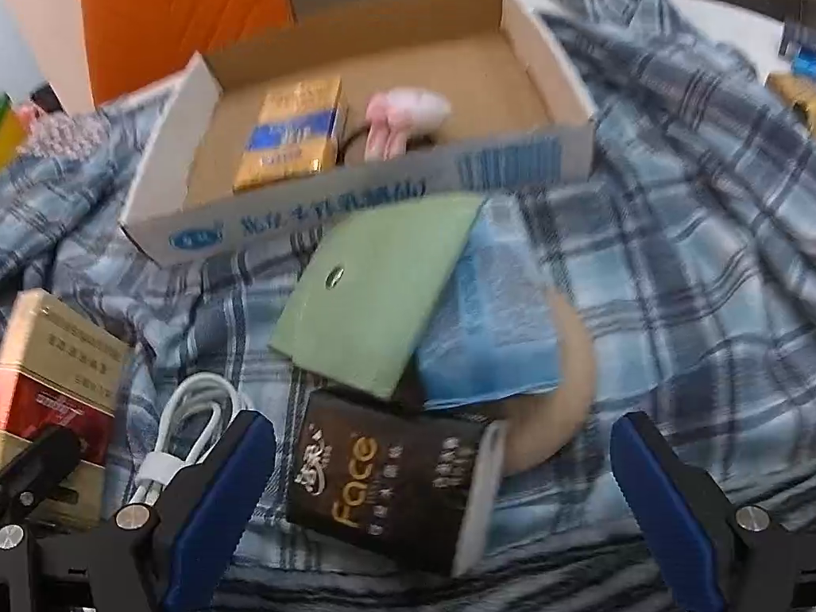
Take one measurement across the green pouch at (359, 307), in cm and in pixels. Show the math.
Physical span ≈ 6.6 cm
Edge pixels: (327, 377), (409, 202)
Span in pixels = √((409 - 327)² + (377 - 202)²) = 193 px
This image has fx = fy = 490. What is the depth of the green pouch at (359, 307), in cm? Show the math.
Depth = focal length · physical span / span in pixels = 490 · 6.6 / 193 = 16.8 cm
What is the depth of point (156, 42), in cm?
54.3
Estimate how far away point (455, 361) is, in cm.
13.9
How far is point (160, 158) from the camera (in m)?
0.25
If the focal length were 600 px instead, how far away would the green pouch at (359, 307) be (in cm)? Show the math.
Depth = focal length · physical span / span in pixels = 600 · 6.6 / 193 = 20.5 cm
